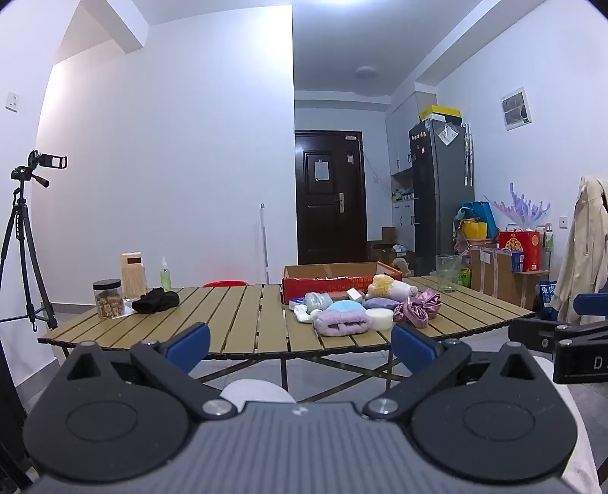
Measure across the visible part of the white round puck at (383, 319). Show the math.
True size ≈ 4.8 cm
Edges: (369, 319), (393, 319)
Apparent size = 393 - 369 = 24 px
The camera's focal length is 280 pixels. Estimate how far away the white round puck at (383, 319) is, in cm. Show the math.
Depth = focal length × true size / apparent size = 280 × 4.8 / 24 = 56.0 cm
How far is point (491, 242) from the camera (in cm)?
225.6
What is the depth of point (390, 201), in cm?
445.3
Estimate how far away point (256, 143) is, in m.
1.99
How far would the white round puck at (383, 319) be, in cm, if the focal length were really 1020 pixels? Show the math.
Depth = focal length × true size / apparent size = 1020 × 4.8 / 24 = 204.0 cm
